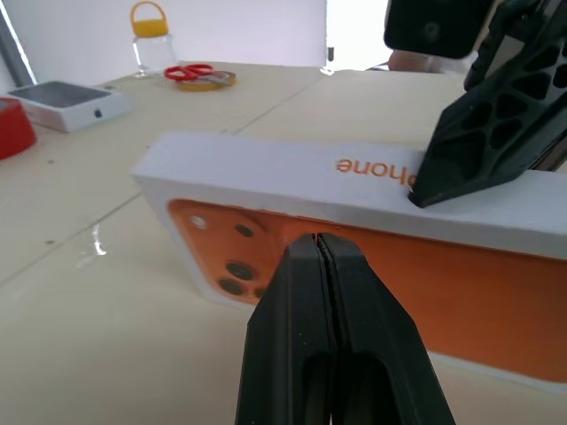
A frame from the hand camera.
point <127, 212> observed depth: 11.0 inches.
camera range to point <258, 259>: 6.0 inches.
d(point <324, 255>, point <321, 290>): 0.7 inches.
viewer distance to point <325, 172>: 4.8 inches.
deeper object, point <324, 255> vs point <168, 189>: Point <168, 189>.
measured distance point <127, 212> to point <168, 189>: 6.4 inches.
distance between point <325, 172> and point <258, 259>: 2.1 inches.
